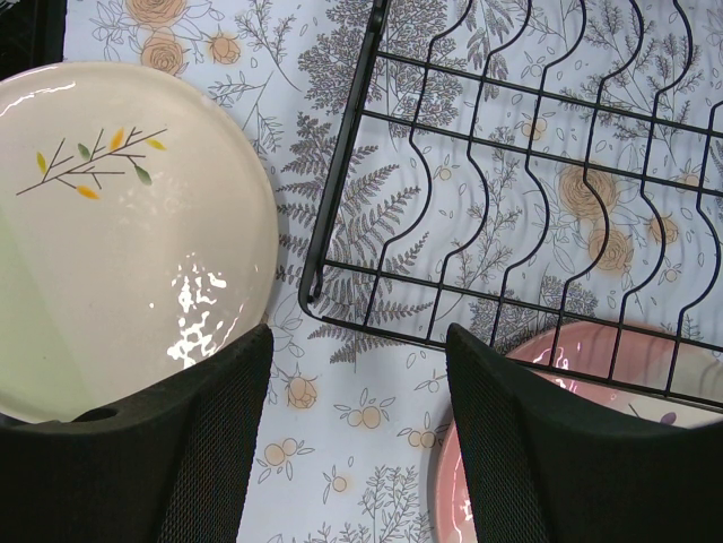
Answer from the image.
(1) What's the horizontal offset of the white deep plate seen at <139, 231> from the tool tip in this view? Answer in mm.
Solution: Left 130 millimetres.
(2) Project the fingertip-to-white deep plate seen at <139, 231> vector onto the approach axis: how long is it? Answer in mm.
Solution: 106 millimetres.
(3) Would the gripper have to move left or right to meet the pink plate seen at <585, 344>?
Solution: Right.
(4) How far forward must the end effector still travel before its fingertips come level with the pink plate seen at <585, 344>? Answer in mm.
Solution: 57 millimetres.
